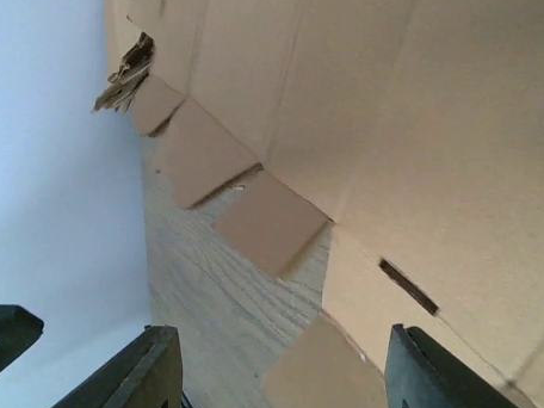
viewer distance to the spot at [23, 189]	63.7 cm
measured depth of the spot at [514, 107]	14.9 cm
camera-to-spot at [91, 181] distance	67.7 cm
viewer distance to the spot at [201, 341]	48.6 cm
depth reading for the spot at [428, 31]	17.6 cm
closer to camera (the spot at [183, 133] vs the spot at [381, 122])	the spot at [381, 122]
